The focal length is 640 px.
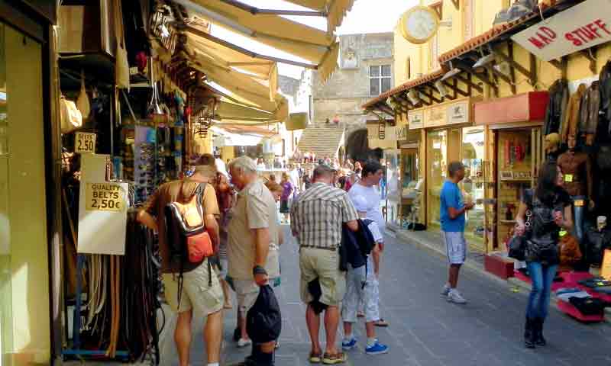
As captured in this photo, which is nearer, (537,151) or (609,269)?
(609,269)

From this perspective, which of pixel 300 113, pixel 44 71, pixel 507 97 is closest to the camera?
pixel 44 71

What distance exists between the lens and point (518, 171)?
1074cm

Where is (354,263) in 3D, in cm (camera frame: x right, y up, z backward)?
(41, -66, -529)

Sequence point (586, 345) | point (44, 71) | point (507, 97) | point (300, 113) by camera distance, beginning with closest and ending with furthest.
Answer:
point (44, 71), point (586, 345), point (507, 97), point (300, 113)

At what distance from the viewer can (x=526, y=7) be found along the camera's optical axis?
8180 mm

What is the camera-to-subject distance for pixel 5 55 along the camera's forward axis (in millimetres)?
4125

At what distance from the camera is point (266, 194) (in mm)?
5062

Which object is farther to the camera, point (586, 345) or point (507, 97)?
point (507, 97)

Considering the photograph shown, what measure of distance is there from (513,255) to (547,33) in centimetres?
370

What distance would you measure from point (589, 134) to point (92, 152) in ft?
18.7

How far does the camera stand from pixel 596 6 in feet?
23.5

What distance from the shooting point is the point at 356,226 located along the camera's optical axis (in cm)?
523

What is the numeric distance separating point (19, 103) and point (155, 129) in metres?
3.71

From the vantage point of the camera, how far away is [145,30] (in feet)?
20.6

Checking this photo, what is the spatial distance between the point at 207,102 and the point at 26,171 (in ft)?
34.7

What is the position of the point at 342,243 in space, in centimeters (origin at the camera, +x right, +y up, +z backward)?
(30, -50, -527)

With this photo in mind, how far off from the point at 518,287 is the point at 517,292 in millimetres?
220

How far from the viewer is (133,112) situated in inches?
312

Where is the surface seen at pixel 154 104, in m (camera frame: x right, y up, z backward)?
(-1.84, 0.96, -7.84)

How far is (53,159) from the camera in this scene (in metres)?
4.41

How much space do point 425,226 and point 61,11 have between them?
38.9 feet

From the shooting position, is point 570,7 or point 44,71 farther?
point 570,7
